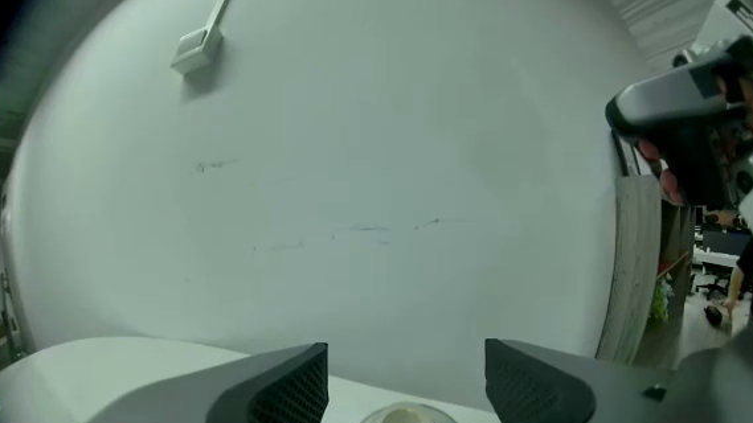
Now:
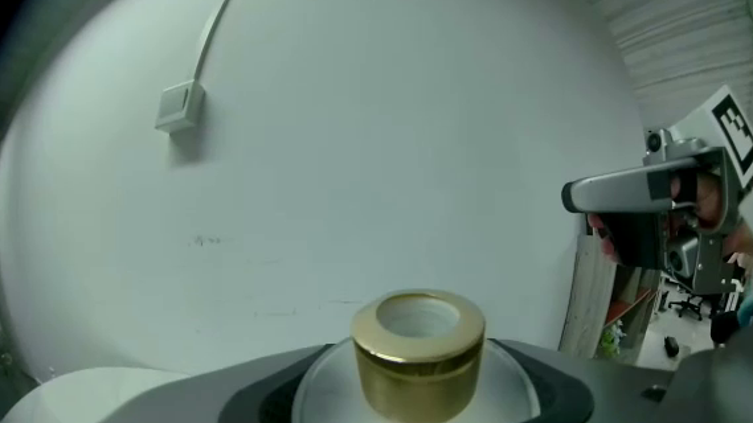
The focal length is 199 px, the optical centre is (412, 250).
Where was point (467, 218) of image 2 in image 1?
[503, 137]
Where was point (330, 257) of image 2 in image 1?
[347, 170]
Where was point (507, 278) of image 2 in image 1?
[552, 213]
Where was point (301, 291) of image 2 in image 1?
[309, 214]
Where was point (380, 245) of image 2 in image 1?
[407, 157]
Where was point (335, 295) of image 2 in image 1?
[352, 219]
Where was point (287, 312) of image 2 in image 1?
[292, 244]
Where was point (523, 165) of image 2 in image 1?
[550, 95]
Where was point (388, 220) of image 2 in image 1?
[415, 130]
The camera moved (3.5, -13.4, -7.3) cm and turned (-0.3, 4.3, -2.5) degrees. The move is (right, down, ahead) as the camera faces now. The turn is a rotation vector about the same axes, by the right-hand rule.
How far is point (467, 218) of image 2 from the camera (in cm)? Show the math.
In image 1: (503, 137)
Lens distortion: too large to triangulate
Depth ≈ 40.1 cm
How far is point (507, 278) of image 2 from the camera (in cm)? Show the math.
In image 1: (552, 213)
Lens distortion: too large to triangulate
Depth ≈ 45.8 cm
